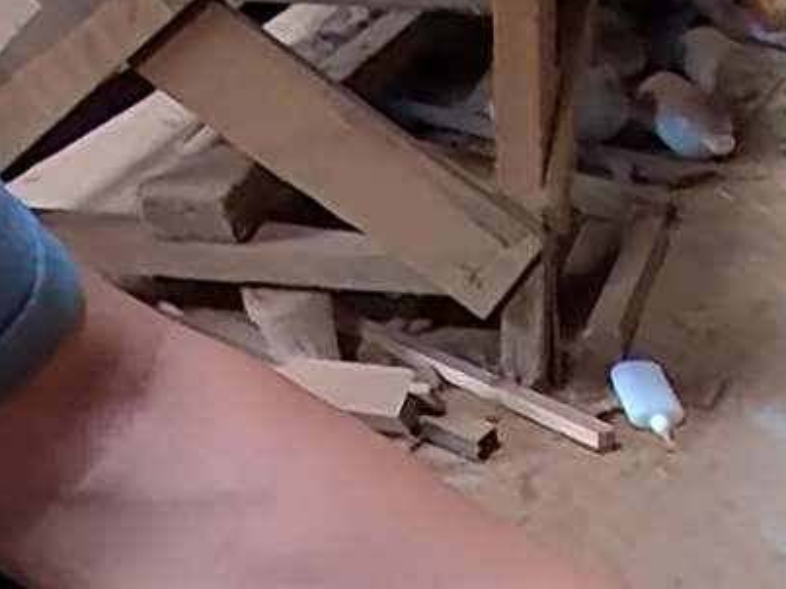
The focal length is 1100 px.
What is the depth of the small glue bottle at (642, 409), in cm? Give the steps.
Endpoints: (627, 359), (672, 449)
Real size ≈ 9.2 cm
Apparent size = sqrt((672 - 627)^2 + (449 - 359)^2) = 101 px
Depth = focal length * real size / apparent size = 1100 * 9.2 / 101 = 100.2 cm
